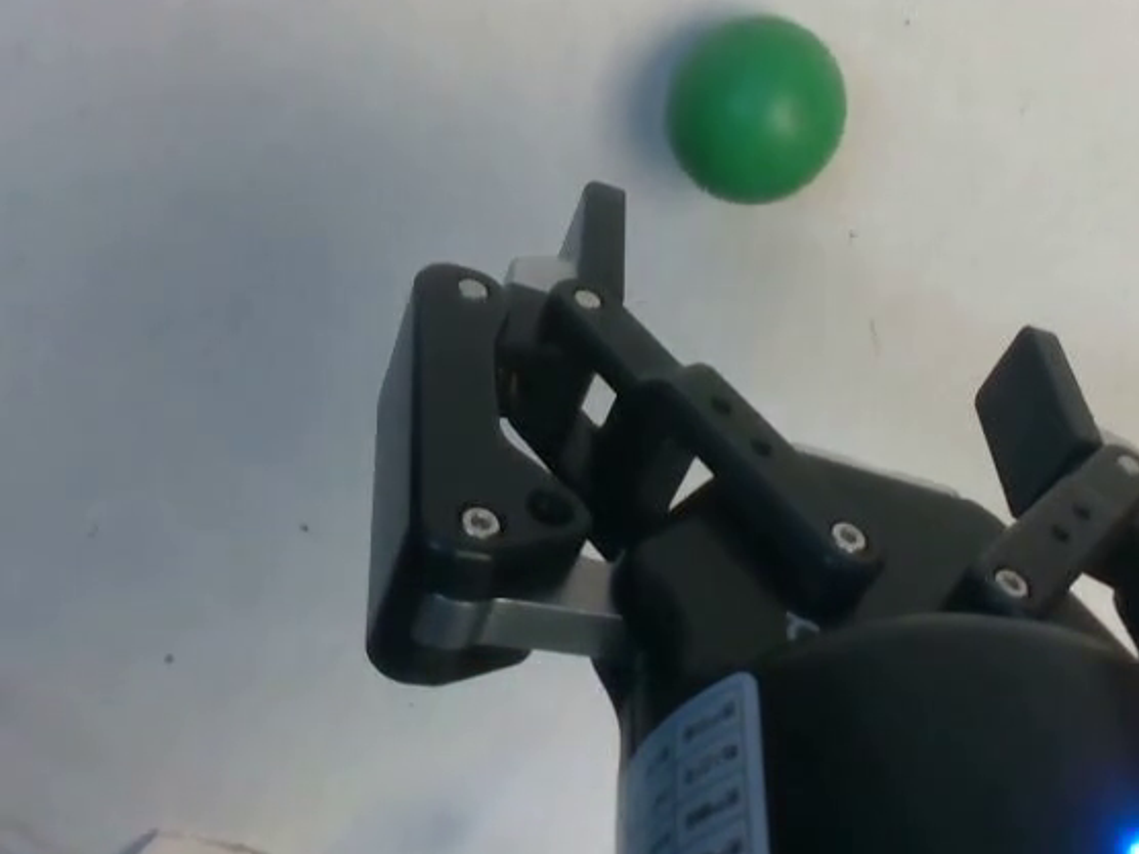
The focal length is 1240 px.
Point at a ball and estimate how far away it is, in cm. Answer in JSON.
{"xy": [758, 95], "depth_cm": 28.4}
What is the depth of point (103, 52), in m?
0.319
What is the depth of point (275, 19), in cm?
31.4
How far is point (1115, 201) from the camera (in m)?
0.348
